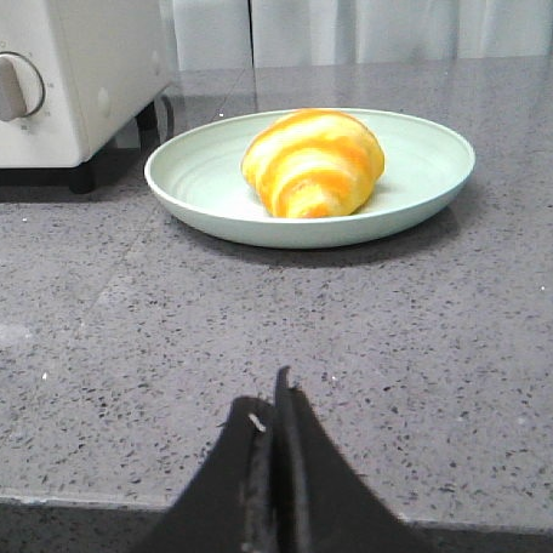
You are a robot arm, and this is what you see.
Query: For someone being photographed and looking back at this camera, is the pale green plate at (192, 172) on their left or right?
Result: right
Query: Would turning the camera to the right make the pale green plate at (192, 172) drift toward the edge of the frame?
Result: yes
